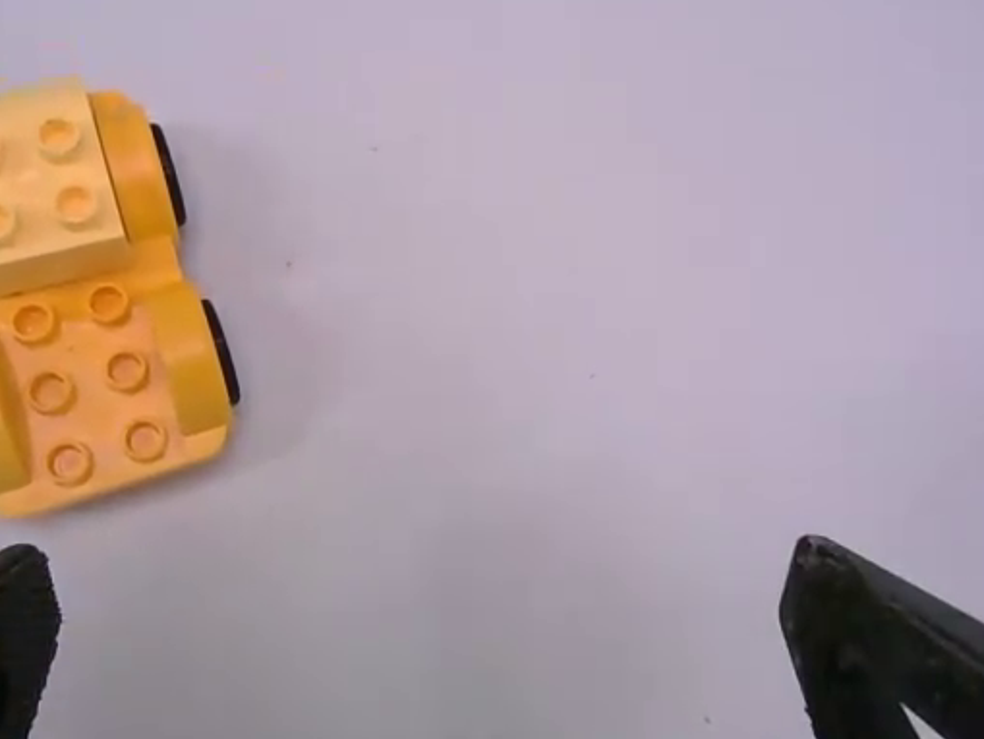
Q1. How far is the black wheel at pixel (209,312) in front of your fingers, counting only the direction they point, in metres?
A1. 0.086 m

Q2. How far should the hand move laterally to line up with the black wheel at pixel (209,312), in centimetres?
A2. left by 4.8 cm

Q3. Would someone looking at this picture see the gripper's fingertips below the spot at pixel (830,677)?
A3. no

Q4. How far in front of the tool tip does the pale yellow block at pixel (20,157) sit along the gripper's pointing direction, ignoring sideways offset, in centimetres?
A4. 8.3 cm

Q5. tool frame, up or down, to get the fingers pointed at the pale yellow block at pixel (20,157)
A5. up

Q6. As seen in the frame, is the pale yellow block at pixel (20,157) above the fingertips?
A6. yes

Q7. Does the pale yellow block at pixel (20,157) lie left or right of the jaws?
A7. left

